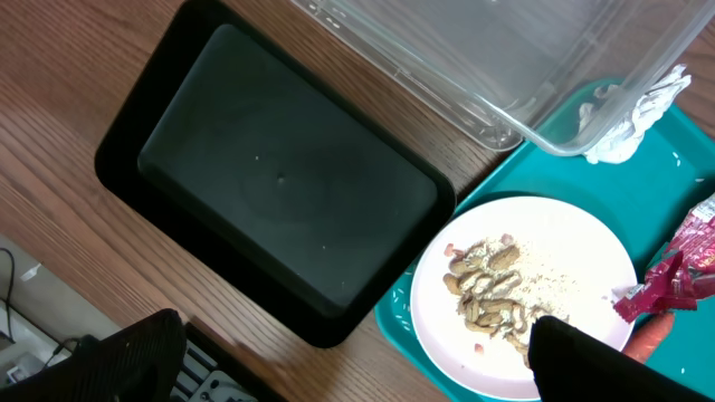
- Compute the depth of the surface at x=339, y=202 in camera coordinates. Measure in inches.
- Close to 13.1 in.
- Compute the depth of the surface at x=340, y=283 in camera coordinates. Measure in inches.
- Close to 13.6 in.
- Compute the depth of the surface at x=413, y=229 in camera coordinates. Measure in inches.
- Close to 12.9 in.
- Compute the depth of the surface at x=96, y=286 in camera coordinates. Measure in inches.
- Close to 14.8 in.
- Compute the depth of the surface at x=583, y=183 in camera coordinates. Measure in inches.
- Close to 12.1 in.
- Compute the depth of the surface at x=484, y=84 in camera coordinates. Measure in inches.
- Close to 12.0 in.
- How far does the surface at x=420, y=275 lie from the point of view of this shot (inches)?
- It's roughly 12.6 in from the lens.
